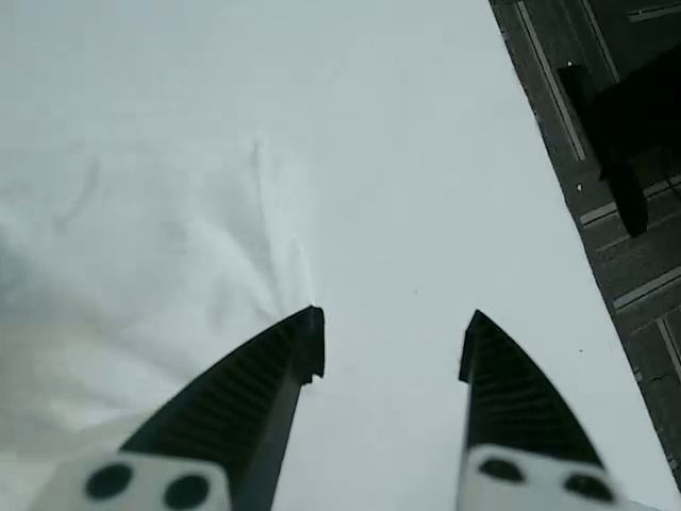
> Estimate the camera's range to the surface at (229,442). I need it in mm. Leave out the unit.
86
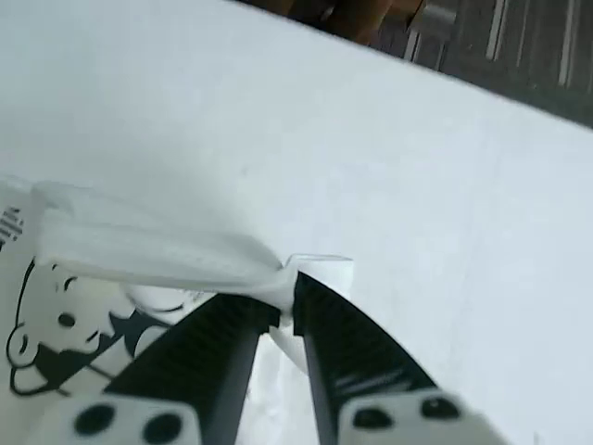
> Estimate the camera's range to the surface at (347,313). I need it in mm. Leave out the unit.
112
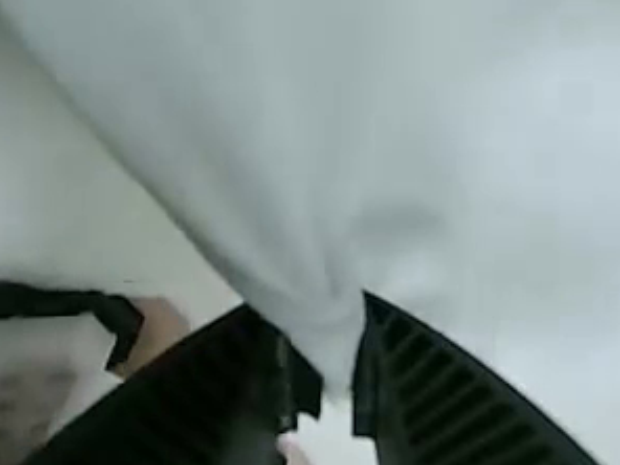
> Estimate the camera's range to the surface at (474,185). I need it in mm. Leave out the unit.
191
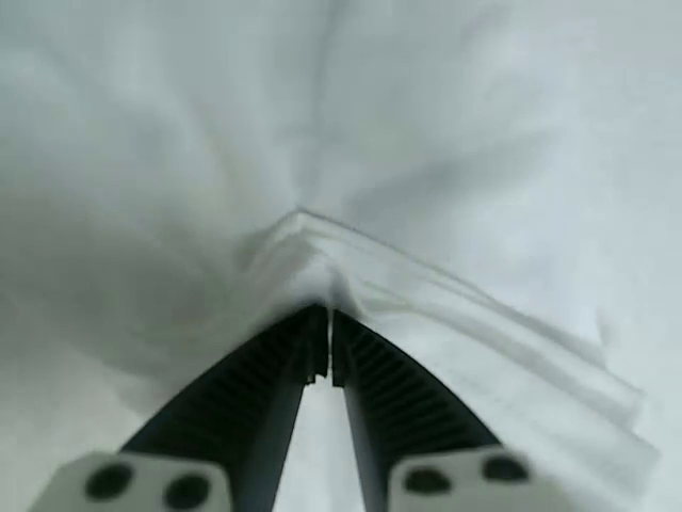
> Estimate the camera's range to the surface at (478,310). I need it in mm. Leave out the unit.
138
